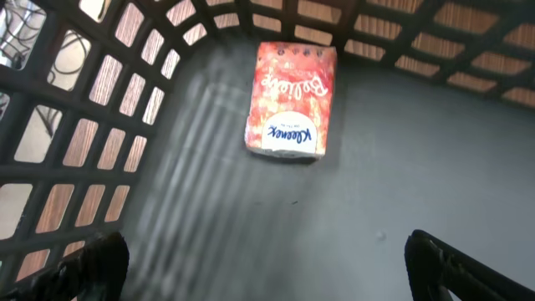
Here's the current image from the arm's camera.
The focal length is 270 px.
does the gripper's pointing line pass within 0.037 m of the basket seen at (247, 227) No
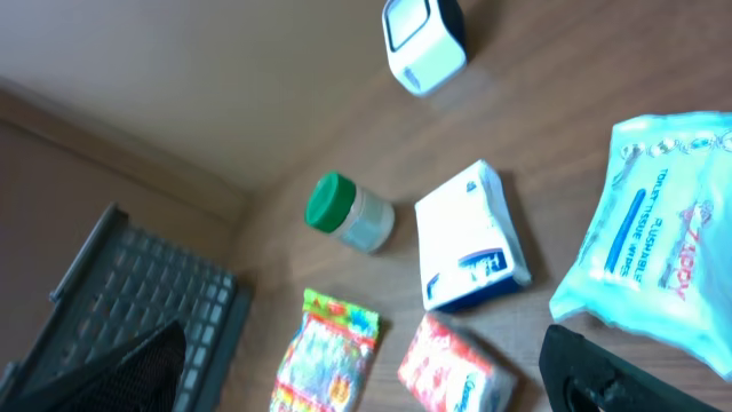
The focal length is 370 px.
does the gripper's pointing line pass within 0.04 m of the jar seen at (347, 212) No
